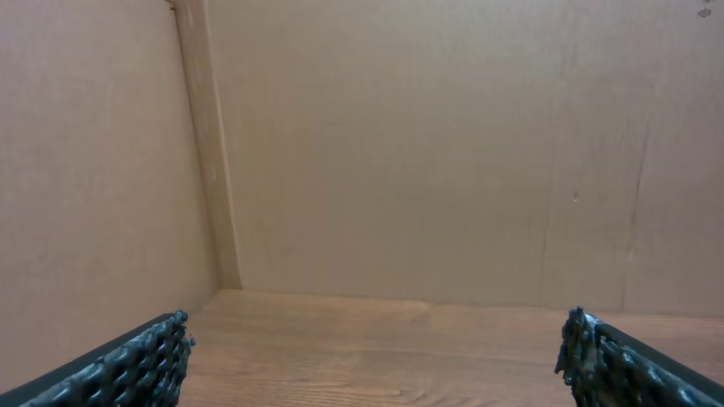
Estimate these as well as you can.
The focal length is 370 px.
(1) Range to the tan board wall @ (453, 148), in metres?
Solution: approx. 0.701 metres
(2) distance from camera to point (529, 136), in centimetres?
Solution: approx. 66.2 centimetres
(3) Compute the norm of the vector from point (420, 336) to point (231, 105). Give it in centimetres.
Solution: approx. 61.5 centimetres
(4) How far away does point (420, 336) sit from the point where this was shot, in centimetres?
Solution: approx. 68.2 centimetres
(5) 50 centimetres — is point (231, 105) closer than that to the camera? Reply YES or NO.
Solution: NO
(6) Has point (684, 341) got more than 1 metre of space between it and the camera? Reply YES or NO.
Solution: NO
